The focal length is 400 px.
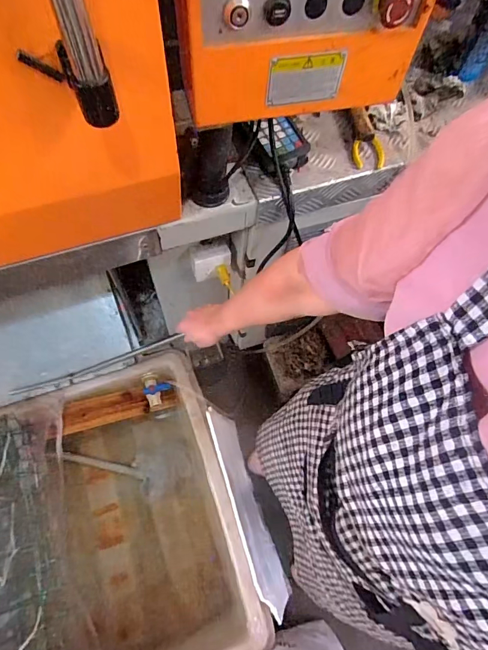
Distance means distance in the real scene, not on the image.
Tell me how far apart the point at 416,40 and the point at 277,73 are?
17.6 cm

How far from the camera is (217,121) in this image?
0.52m

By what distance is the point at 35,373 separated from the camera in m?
1.14

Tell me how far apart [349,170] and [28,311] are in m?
0.91

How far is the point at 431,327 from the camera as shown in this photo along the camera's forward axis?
0.25 meters

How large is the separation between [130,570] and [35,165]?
1.11m

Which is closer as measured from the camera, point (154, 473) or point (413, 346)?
point (413, 346)

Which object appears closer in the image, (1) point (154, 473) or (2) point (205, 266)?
(2) point (205, 266)

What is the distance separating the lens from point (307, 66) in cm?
48.1

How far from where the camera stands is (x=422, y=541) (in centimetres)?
25.0

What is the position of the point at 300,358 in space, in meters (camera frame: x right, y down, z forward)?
(0.175, 0.106, 1.240)

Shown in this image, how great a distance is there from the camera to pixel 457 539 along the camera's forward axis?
0.23m

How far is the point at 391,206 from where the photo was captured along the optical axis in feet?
0.92

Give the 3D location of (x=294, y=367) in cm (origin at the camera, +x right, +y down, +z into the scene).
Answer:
(15.9, 13.3, 124.6)

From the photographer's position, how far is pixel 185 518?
46.75 inches

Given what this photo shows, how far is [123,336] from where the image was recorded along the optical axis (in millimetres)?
1174

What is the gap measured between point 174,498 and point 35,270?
83.6 centimetres

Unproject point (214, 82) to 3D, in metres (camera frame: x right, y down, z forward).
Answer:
(-0.035, -0.290, 0.474)

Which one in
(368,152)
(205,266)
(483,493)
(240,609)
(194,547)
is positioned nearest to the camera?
(483,493)

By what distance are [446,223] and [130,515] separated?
123.2 cm

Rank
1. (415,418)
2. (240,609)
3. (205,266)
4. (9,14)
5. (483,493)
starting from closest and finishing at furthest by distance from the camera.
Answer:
(483,493)
(415,418)
(9,14)
(205,266)
(240,609)

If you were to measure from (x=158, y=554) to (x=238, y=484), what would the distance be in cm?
30.6
